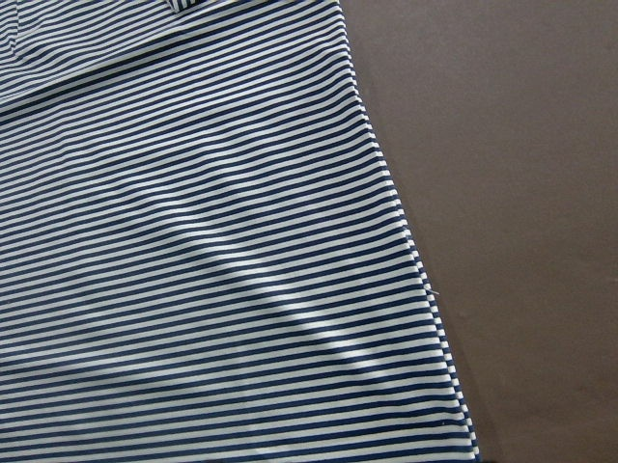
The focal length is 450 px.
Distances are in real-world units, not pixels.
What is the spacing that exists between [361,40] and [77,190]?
8.76 inches

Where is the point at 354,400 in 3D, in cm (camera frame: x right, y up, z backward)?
(2.4, -9.3, -24.2)

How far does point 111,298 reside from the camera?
0.295 metres

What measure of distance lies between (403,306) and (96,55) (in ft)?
0.947

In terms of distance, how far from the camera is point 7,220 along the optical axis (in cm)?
33.1

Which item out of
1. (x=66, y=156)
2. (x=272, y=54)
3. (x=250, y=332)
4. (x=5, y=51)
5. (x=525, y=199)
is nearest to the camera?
(x=525, y=199)

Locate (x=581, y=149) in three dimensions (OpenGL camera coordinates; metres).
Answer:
(0.146, 0.043, -0.239)

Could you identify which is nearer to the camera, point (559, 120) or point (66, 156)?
point (559, 120)

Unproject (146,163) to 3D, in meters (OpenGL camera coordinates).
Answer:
(-0.113, 0.046, -0.309)

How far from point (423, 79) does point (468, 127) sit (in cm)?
4.2

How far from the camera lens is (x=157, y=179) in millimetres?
305

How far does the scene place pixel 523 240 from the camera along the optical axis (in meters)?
0.238

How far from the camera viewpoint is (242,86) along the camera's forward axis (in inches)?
11.87

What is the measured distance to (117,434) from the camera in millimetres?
275

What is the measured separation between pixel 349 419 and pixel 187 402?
0.098 m

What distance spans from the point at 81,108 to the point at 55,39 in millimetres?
68

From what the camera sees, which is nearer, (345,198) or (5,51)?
(345,198)

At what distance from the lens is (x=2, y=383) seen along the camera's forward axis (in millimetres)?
303

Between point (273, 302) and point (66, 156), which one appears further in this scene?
point (66, 156)

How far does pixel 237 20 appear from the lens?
0.312 meters

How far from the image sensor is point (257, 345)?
262 millimetres

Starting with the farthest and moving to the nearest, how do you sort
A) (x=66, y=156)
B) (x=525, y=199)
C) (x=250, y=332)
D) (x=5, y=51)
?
(x=5, y=51) > (x=66, y=156) > (x=250, y=332) > (x=525, y=199)

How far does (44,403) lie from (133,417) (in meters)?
0.068
